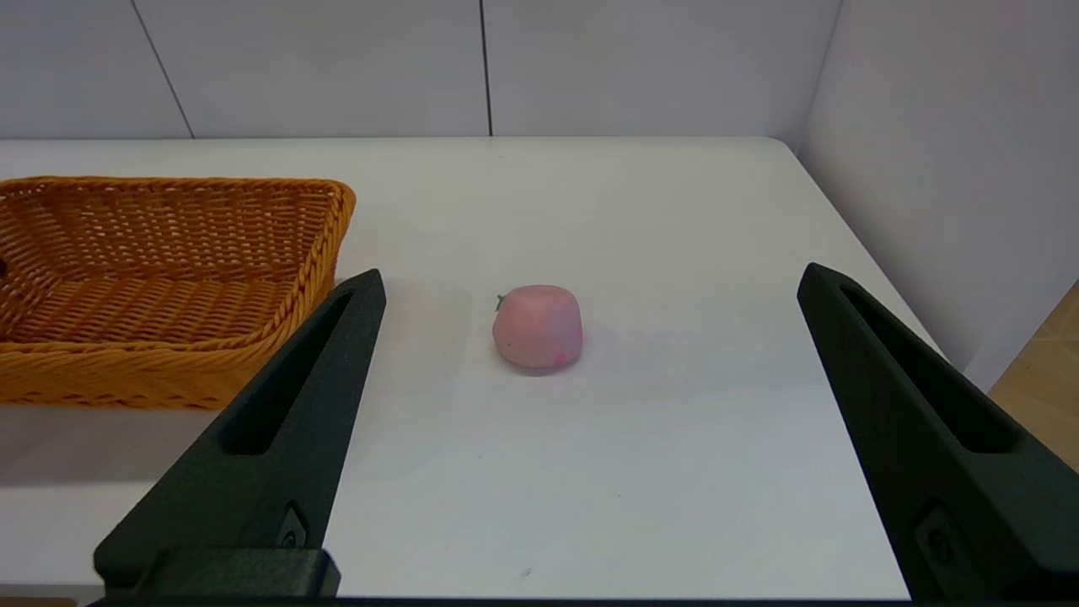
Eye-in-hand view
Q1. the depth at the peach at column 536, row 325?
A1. 38.1 cm

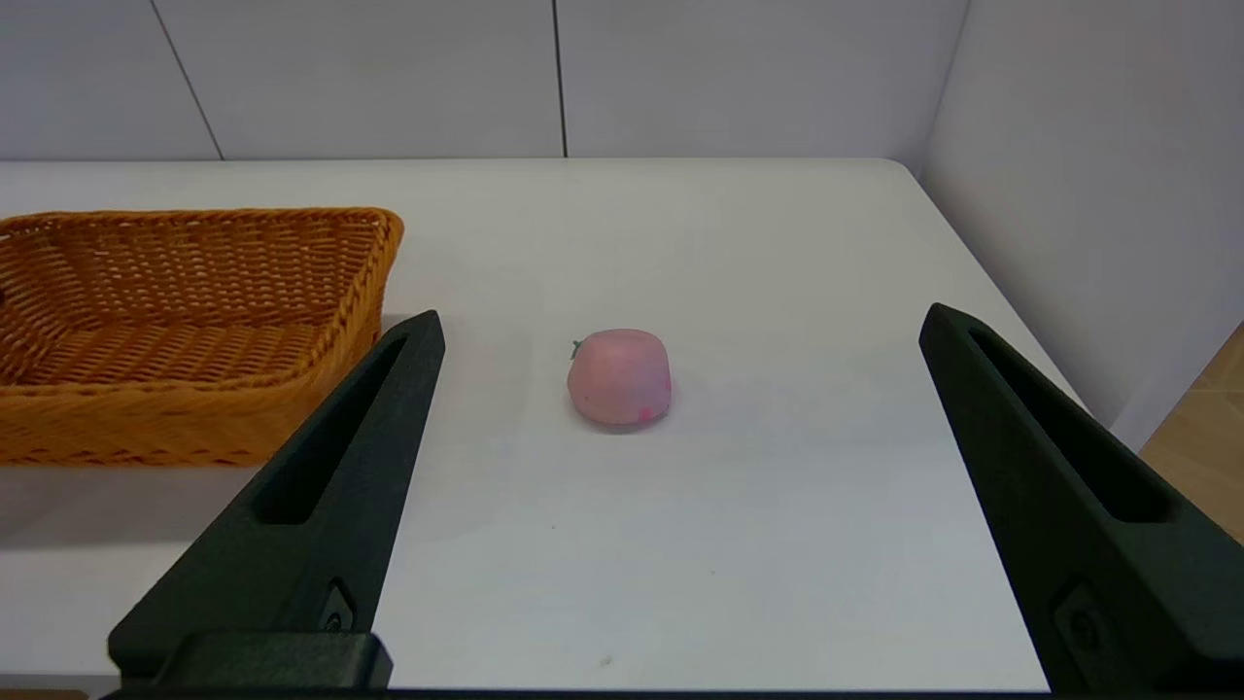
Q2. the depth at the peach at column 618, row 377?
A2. 38.1 cm

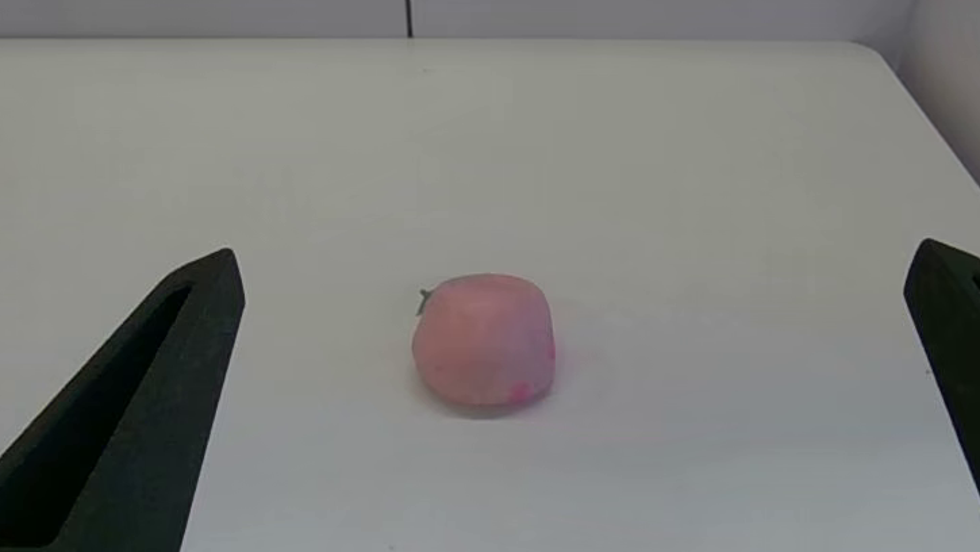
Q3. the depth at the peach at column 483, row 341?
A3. 38.1 cm

